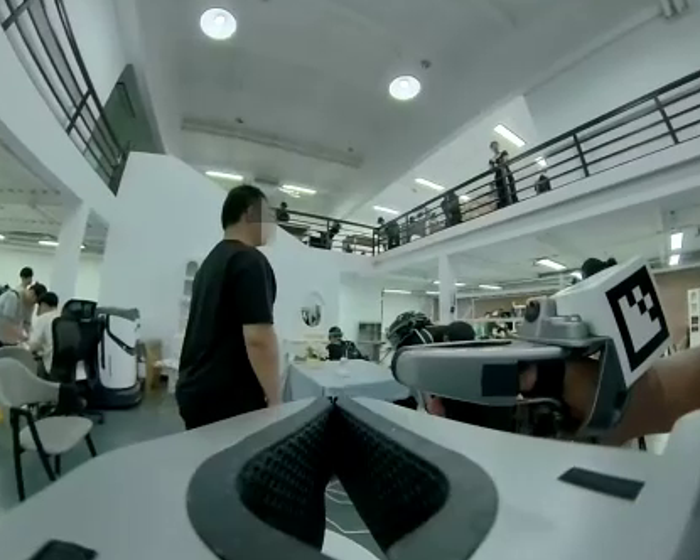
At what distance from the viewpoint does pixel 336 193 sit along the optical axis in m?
10.509

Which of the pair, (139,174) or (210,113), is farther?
(210,113)

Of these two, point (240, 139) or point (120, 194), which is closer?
point (120, 194)

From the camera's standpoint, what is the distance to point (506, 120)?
19.037 ft

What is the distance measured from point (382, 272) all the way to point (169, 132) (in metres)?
7.484

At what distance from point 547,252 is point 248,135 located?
8669 mm

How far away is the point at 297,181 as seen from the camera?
376.74 inches

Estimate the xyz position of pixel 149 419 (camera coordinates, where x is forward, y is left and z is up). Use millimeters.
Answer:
(2207, 2249, -1609)

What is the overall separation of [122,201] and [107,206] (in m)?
0.401

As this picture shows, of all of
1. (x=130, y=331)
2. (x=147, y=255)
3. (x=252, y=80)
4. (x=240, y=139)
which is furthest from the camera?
(x=240, y=139)

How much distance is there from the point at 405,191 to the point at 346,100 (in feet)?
16.159

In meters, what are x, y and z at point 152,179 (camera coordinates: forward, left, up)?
(3.770, 3.629, 1.867)

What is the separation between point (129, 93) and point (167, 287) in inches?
218.65

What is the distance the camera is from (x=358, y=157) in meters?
8.178

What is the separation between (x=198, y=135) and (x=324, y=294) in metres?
6.603

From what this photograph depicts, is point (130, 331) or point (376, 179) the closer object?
point (130, 331)

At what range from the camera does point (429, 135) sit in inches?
265.53

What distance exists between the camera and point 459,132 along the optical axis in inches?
248.18

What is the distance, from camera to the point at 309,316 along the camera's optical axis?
5249 mm

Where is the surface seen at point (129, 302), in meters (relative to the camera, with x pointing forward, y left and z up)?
(3.387, 3.656, -0.398)

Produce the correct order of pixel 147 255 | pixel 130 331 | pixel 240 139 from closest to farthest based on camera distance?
pixel 130 331 < pixel 147 255 < pixel 240 139

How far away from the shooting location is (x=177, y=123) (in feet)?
19.434

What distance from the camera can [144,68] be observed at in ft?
10.182
